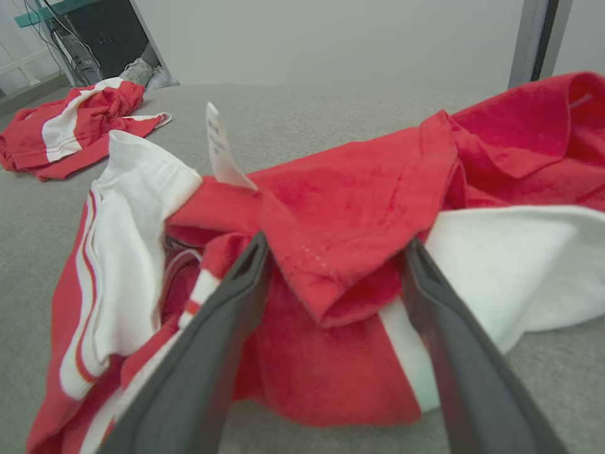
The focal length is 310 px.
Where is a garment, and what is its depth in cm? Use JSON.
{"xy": [51, 142], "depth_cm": 32.7}
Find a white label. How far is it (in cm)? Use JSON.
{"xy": [230, 175], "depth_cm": 12.8}
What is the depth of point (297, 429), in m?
0.119
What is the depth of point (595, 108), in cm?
15.8
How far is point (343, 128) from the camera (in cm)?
27.8
